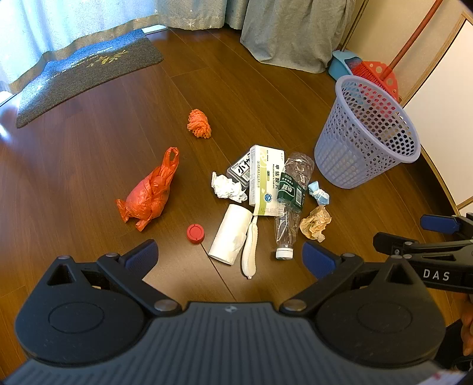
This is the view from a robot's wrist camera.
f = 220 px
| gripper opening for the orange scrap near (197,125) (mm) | 45 |
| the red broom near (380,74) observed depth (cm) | 61.2 |
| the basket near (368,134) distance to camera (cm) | 30.1 |
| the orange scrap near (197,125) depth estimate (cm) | 45.0 |
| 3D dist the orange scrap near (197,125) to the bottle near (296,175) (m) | 0.229 |
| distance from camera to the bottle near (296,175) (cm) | 41.7 |
